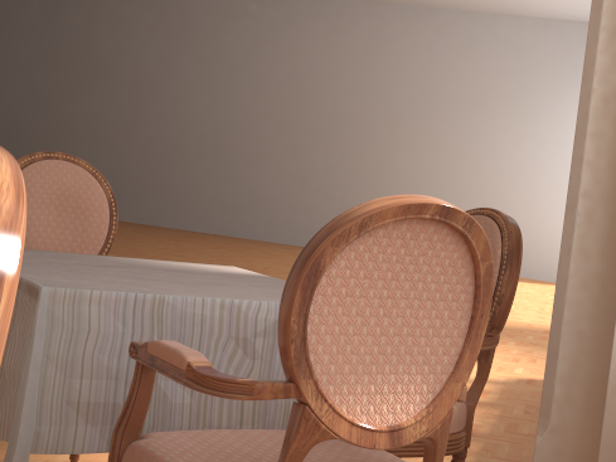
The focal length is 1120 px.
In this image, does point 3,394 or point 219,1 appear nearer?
point 3,394

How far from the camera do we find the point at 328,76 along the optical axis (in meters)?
17.7

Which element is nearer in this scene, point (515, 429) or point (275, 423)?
point (275, 423)

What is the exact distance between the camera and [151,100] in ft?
60.6

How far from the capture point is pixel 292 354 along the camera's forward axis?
1.72 metres

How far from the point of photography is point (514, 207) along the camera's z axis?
17.0 m

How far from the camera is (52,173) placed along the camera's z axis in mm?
3347

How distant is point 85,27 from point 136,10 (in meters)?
0.95

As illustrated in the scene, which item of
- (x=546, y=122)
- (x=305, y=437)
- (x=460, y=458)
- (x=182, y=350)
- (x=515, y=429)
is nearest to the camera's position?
(x=305, y=437)

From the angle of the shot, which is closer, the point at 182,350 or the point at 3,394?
the point at 182,350

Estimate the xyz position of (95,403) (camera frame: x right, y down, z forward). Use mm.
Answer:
(-396, 321, 2131)

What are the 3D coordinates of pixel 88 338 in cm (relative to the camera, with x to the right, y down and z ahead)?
(-41, 20, 211)

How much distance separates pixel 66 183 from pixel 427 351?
70.7 inches

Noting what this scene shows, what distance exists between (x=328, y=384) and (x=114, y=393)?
56cm

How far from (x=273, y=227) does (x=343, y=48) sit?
10.0 feet

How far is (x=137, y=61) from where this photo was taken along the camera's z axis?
60.8 ft

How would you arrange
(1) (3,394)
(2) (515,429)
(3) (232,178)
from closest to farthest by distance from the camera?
1. (1) (3,394)
2. (2) (515,429)
3. (3) (232,178)

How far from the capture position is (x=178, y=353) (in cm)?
188

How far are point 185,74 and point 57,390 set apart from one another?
16544 millimetres

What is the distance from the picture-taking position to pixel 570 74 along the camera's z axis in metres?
16.7

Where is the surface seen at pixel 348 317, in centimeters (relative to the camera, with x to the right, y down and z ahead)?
(6, 14, 177)

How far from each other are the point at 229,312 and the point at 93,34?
17.2m

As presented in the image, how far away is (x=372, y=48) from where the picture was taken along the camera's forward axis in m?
17.5
